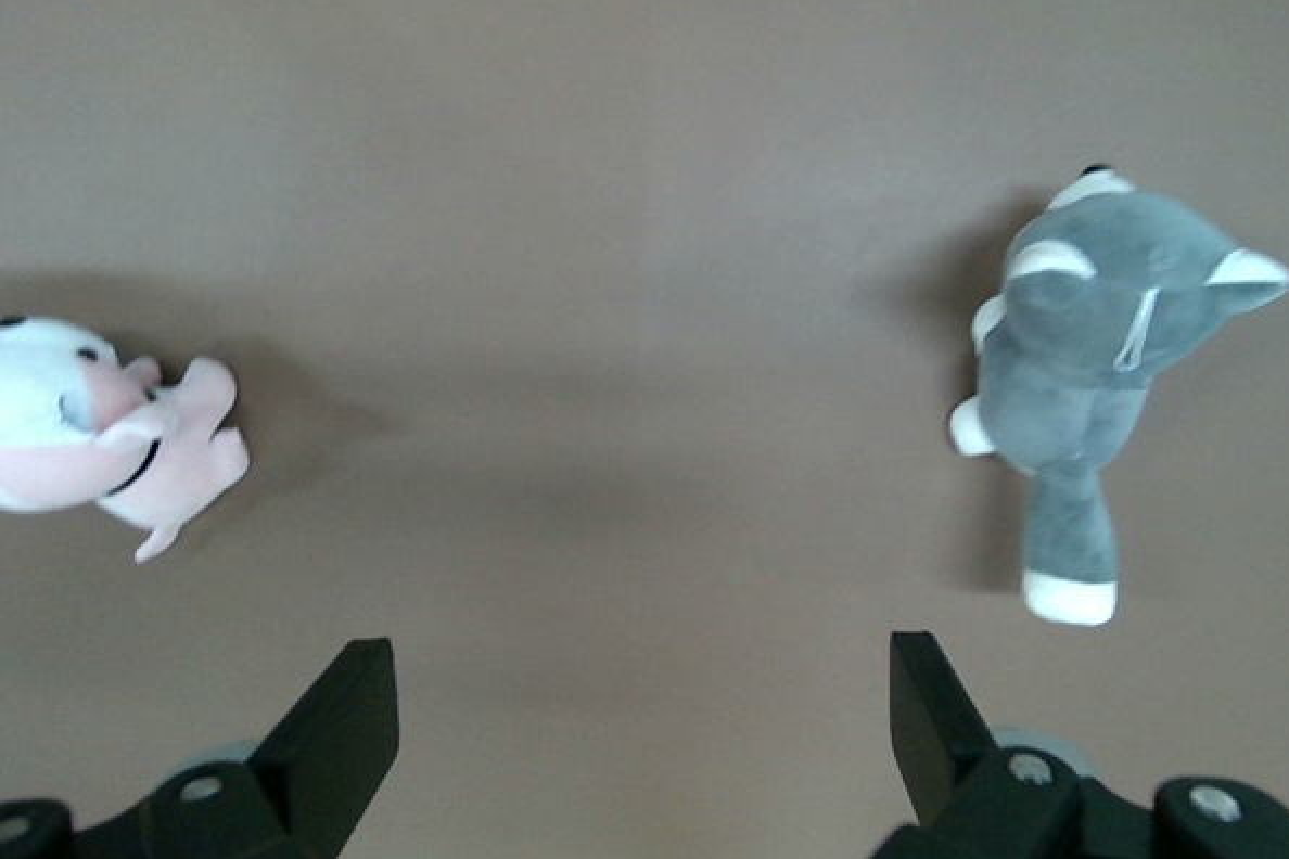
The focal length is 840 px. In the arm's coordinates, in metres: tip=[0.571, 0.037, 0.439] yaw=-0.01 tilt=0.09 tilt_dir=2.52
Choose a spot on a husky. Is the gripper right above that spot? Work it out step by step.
Husky: pixel (1096, 374)
Going straight down, the gripper lands at: (722, 385)
Gap right in the image ≈ 0.215 m
Gap up in the image ≈ 0.019 m
Image right, in the arm's axes = (cos(yaw), sin(yaw)) = (cos(-0.01), sin(-0.01)) = (1.000, -0.010)
Image up, in the arm's axes = (-sin(yaw), cos(yaw)) = (0.010, 1.000)
Move = gap right × image right + gap up × image up = 0.215 × (1.000, -0.010) + 0.019 × (0.010, 1.000) = (0.215, 0.017) m
Target = tip + move = (0.571, 0.037) + (0.215, 0.017) = (0.786, 0.054) m
Distance to move = √(0.215² + 0.017²) = 0.216 m
Lined up (within 0.02 m)? 0.216 ≥ 0.02, so no
